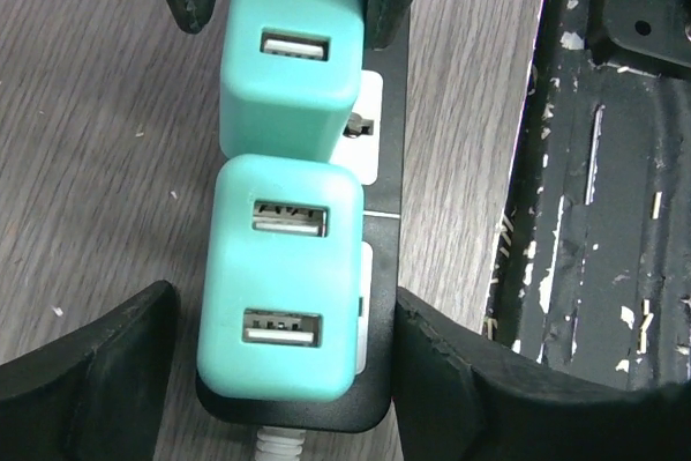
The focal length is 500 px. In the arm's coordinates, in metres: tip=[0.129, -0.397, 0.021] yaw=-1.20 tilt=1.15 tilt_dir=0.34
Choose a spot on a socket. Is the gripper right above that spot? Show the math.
Socket: pixel (381, 337)
Where the gripper would land: (278, 296)
Offset right in the image ≈ 0.023 m
Offset up in the image ≈ -0.014 m
Image right, in the arm's axes = (cos(yaw), sin(yaw)) = (cos(-1.20), sin(-1.20)) = (0.362, -0.932)
Image up, in the arm's axes = (-sin(yaw), cos(yaw)) = (0.932, 0.362)
Move = offset right × image right + offset up × image up = 0.023 × (0.362, -0.932) + (-0.014) × (0.932, 0.362) = (-0.005, -0.027) m
New position = tip + move = (0.129, -0.397) + (-0.005, -0.027) = (0.124, -0.424) m
Distance to move = √((-0.005)² + (-0.027)²) = 0.027 m
Lined up (within 0.02 m)? 0.027 ≥ 0.02, so no
